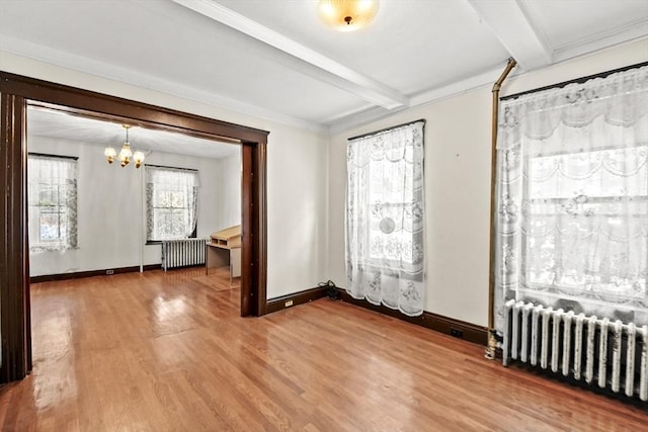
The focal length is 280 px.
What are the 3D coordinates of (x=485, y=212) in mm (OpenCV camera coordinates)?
(1613, -30, 2809)

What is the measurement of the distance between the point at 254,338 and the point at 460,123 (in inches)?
125

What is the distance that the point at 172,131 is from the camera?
10.2 ft

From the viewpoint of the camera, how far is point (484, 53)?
2443 millimetres

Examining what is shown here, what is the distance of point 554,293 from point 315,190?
3.12 m

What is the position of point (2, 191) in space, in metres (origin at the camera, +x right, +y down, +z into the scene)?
(-2.49, -0.19, 2.18)

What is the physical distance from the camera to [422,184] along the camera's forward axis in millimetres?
3293

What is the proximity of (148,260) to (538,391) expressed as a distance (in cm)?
715

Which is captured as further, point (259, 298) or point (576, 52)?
point (259, 298)

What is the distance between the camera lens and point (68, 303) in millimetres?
4133

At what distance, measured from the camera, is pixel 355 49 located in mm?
2377

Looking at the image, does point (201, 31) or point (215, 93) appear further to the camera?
point (215, 93)

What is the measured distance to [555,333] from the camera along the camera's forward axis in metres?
2.17

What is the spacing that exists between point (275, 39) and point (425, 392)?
2.90m

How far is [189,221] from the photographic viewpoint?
23.2ft

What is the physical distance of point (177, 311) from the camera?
383 centimetres

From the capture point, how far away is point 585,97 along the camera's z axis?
2.17m

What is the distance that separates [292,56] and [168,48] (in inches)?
40.4

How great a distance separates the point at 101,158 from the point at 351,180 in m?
5.47

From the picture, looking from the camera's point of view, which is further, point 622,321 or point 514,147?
point 514,147

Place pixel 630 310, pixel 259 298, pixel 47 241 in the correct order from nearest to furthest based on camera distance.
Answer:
pixel 630 310 → pixel 259 298 → pixel 47 241

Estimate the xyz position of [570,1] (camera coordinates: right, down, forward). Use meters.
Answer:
(1.59, -1.38, 1.81)

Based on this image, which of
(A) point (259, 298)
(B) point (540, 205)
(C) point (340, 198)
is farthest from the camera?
(C) point (340, 198)
